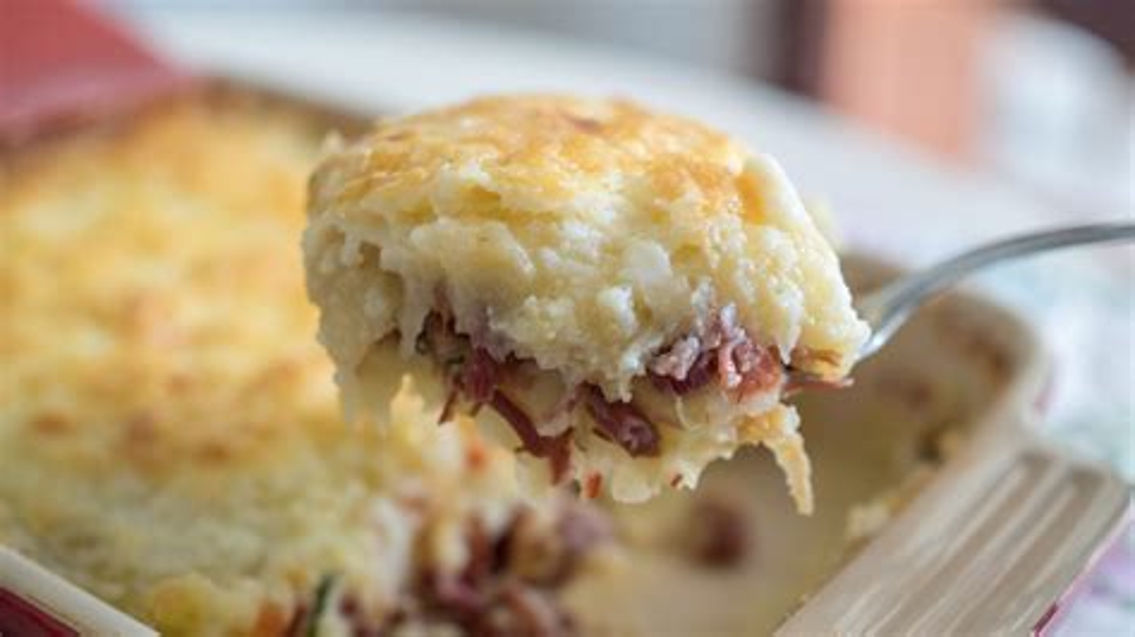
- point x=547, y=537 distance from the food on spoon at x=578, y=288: 105 mm.
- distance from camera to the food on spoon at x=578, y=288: 344 mm.
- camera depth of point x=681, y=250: 346 mm.
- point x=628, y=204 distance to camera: 352 mm.
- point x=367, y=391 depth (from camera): 367 mm.
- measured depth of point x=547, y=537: 440 mm.
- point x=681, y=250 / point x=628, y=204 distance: 11 mm.
